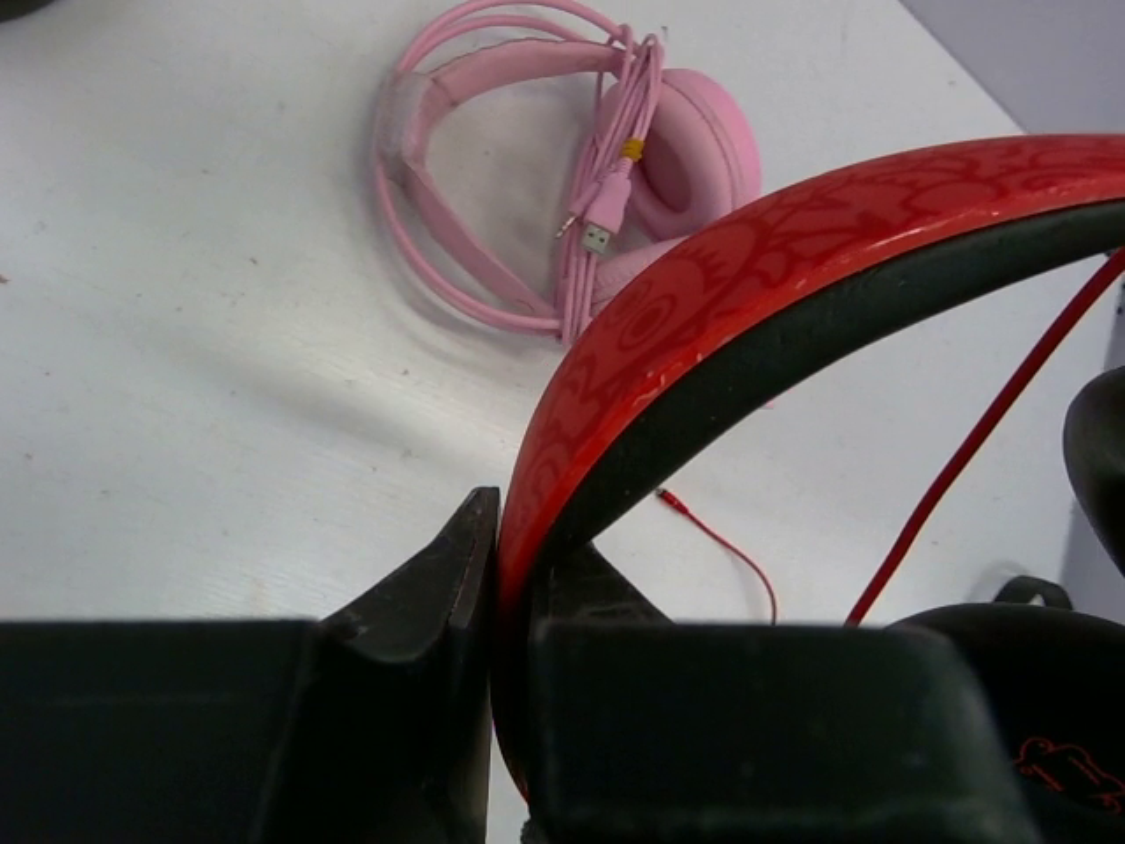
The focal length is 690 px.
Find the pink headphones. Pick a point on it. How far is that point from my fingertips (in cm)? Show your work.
Where the fingertips would meet: at (524, 506), depth: about 14.9 cm
Pink headphones: at (674, 123), depth: about 35.3 cm
Ahead = object depth - fingertip depth = 35.3 - 14.9 = 20.4 cm
Right of the fingertips: about 7.0 cm
Down from the fingertips: about -17.3 cm
Straight-line distance = sqrt(ahead^2 + right^2 + down^2) = sqrt(20.4^2 + 7.0^2 + (-17.3)^2) = 27.6 cm
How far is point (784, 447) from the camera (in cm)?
50.9
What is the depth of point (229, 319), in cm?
34.5
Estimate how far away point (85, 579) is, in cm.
31.8
